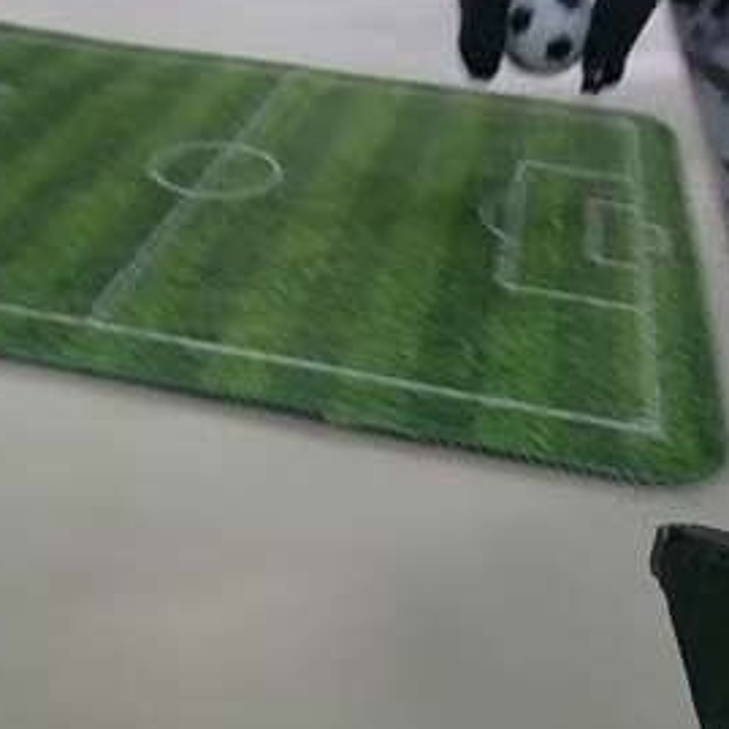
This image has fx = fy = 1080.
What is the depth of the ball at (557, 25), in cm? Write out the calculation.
True size ~ 2.0 cm
Edge pixels: (511, 16), (585, 31)
Size in the image = sqrt((585 - 511)**2 + (31 - 16)**2) = 76 px
Distance from the camera = focal length * true size / size in the image = 1080 * 2.0 / 76 = 28.4 cm
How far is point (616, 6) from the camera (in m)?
0.269
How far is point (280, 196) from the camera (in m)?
0.262
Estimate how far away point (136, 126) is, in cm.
29.7
